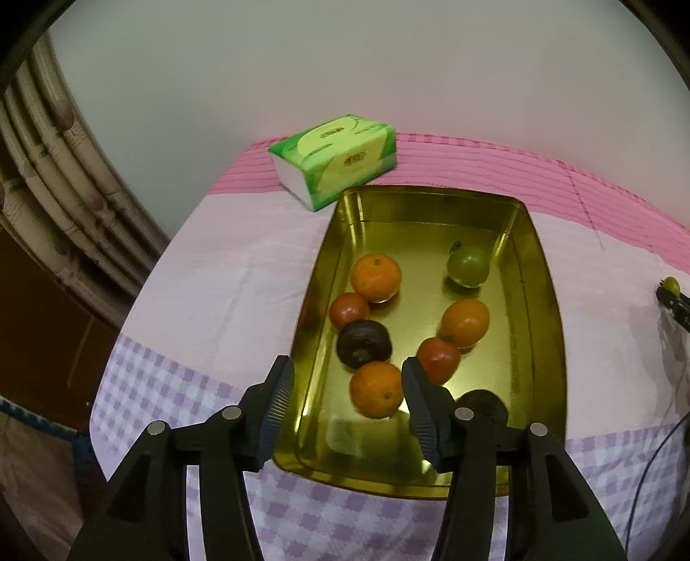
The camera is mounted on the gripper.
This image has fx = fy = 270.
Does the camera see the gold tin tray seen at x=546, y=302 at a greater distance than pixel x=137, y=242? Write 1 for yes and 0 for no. 0
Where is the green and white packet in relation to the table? The green and white packet is lying on top of the cloth-covered table, near the wall.
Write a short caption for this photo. A robot gripper reaches towards a shiny tray of colourful round fruit.
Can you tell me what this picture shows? It shows black gripper fingers over a gold-coloured tray holding orange, red, green and dark round items, on a table with a pink, white and purple checked cloth.
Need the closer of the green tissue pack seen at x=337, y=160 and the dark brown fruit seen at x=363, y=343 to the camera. dark brown fruit
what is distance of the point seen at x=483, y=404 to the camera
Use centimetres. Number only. 13.6
